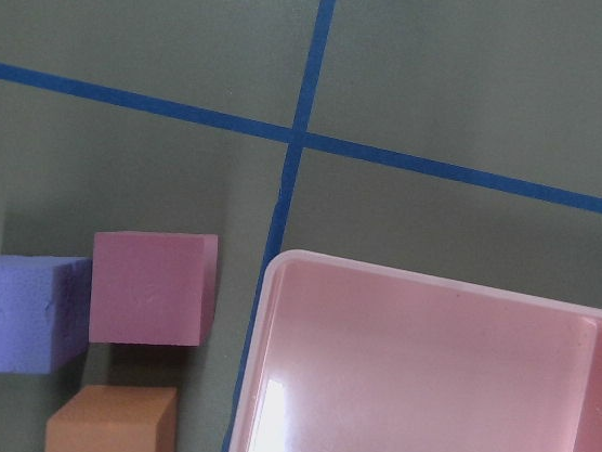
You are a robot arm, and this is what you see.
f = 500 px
Quick check: how far is point 117,198 from point 12,437? Use inches. Return JSON. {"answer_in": 6.8}
Checking: how far is point 447,104 from my camera right now? Use inches. Return JSON. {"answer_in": 13.6}
Estimate, in the real 3D scene, the distance from point 324,383 to point 145,392. Use inches. Return JSON. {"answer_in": 4.6}
